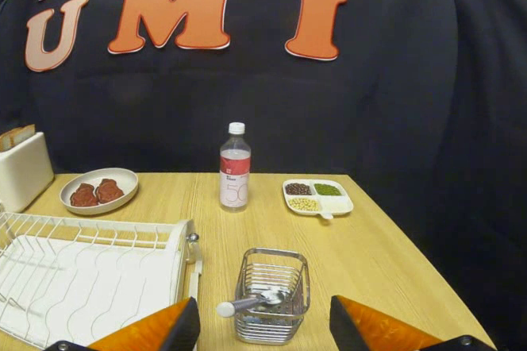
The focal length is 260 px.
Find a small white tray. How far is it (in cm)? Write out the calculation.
Location: (334, 204)
Endpoints: (284, 196), (351, 200)
Size in pixels = √((351 - 284)² + (200 - 196)²) = 67 px
True size ≈ 15.1 cm
Depth = focal length × true size / size in pixels = 260 × 15.1 / 67 = 58.6 cm
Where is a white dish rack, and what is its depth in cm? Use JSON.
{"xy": [59, 277], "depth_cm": 27.7}
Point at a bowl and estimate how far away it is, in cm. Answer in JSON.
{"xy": [118, 174], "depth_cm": 57.9}
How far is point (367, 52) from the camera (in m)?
0.603
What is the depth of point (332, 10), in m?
0.526
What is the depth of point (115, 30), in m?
0.487
